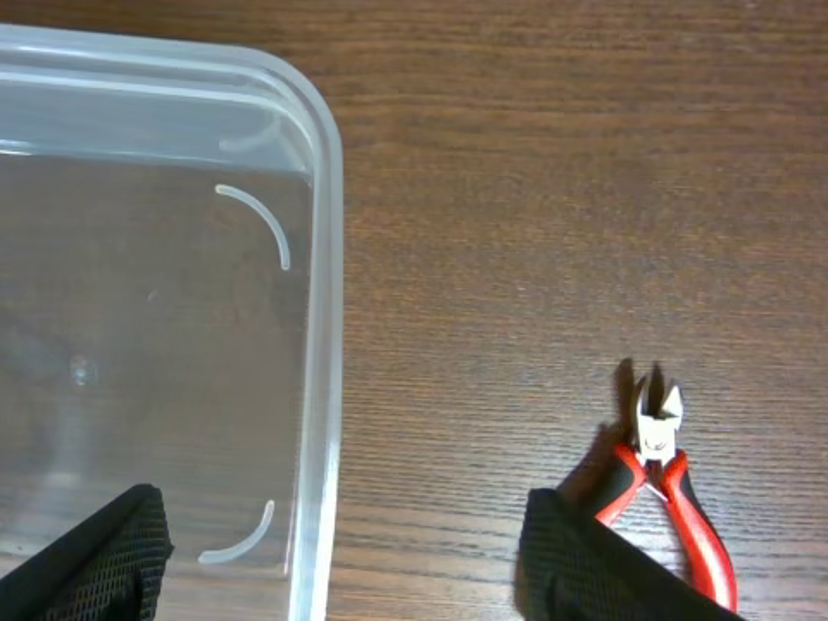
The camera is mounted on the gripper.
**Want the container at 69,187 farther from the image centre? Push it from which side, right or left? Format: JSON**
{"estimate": "right"}

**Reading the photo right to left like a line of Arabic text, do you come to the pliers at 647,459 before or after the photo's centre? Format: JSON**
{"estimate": "before"}

